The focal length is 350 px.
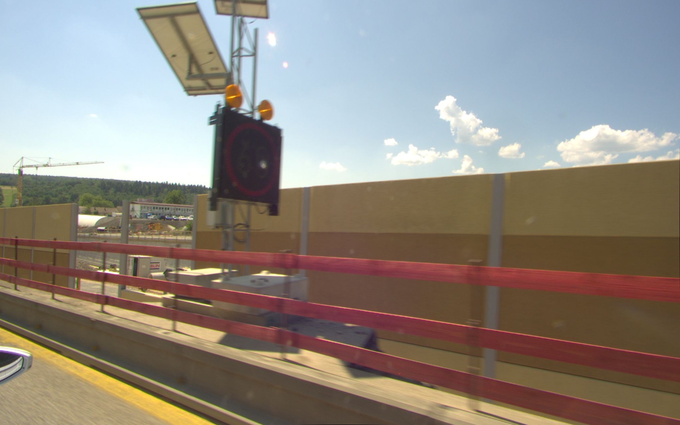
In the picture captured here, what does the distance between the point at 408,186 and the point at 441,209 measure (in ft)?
3.18

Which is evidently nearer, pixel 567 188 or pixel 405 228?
pixel 567 188

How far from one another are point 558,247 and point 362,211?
14.2 ft

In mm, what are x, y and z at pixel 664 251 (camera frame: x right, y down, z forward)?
(5443, 531, 5832)

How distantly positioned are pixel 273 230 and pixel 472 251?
574 cm

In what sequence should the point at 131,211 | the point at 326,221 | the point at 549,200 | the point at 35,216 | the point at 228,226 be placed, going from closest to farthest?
the point at 228,226 → the point at 549,200 → the point at 326,221 → the point at 131,211 → the point at 35,216

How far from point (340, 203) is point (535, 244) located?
4.62m

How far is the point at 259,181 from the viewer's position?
5912 millimetres

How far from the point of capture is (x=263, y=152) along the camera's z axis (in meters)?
5.99

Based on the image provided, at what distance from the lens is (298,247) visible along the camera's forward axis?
9.98 metres

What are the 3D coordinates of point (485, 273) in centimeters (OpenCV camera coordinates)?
(304, 111, 730)

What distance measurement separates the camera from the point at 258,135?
5919 millimetres

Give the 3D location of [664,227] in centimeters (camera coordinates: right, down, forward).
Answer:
(547, 14, 586)

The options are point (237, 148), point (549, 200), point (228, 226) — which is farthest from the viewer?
point (549, 200)

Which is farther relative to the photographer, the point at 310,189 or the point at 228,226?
the point at 310,189

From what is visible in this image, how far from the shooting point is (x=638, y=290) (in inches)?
235

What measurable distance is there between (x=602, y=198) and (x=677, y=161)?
114 cm

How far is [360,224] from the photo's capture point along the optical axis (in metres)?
8.95

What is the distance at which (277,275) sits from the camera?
19.7ft

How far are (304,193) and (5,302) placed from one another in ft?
21.2

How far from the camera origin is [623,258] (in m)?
6.12

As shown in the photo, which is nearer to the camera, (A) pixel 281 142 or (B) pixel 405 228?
(A) pixel 281 142

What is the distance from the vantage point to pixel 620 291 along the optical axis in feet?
20.0
